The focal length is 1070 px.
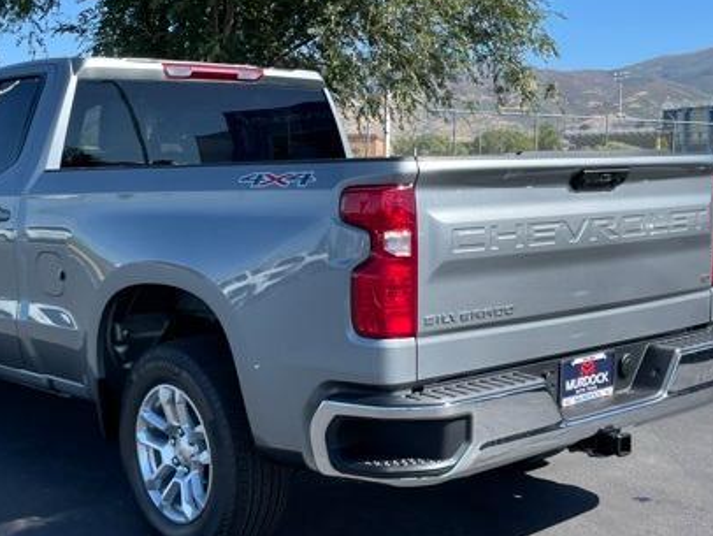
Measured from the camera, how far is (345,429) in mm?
3558

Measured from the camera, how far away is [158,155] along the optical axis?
5.21 metres

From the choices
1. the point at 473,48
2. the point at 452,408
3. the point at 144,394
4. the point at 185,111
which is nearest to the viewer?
the point at 452,408

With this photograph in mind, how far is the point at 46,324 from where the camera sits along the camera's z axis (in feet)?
15.9

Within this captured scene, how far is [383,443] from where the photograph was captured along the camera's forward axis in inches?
138

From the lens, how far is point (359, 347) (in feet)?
11.3

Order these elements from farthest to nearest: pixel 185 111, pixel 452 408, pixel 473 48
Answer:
pixel 473 48
pixel 185 111
pixel 452 408

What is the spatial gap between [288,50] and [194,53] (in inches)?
65.4

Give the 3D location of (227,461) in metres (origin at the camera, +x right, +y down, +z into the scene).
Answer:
(-0.47, 0.71, 3.91)

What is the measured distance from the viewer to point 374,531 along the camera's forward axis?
455cm

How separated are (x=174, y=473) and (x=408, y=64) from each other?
11.4 m

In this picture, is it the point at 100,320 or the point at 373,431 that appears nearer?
the point at 373,431

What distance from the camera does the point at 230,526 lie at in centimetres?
394

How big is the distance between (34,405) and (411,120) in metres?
10.8

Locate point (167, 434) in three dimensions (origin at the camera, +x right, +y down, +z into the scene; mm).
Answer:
(-761, 673, 4280)

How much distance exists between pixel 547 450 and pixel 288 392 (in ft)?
3.13

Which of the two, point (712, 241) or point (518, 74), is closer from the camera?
point (712, 241)

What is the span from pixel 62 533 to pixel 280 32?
11353 millimetres

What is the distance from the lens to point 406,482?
348cm

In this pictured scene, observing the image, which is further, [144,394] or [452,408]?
[144,394]

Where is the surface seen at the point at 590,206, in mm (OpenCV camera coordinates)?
(874, -229, 4014)

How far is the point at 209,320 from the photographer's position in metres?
4.38

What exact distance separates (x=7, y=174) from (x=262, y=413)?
2140 mm
